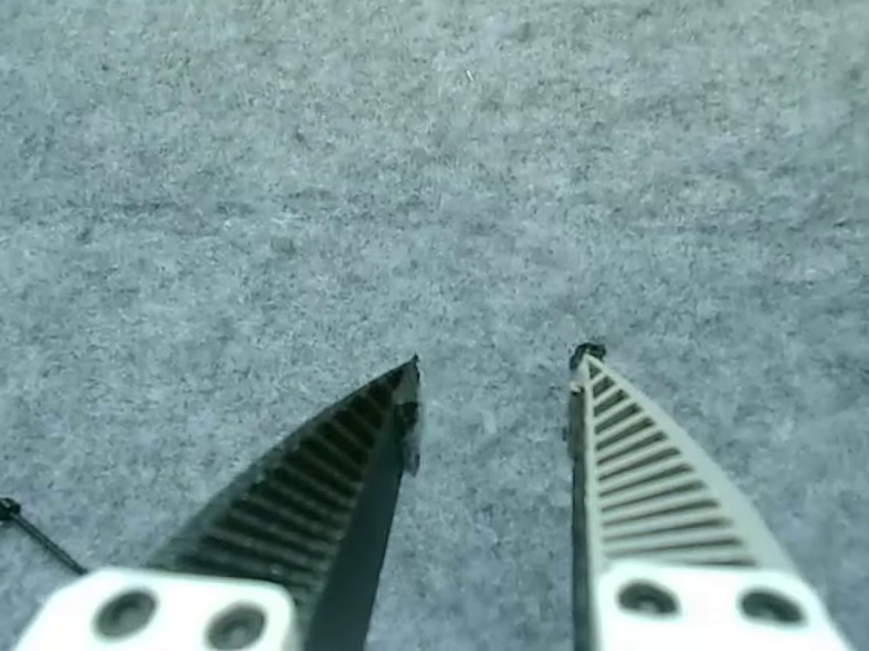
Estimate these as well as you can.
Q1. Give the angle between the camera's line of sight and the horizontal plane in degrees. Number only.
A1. 74

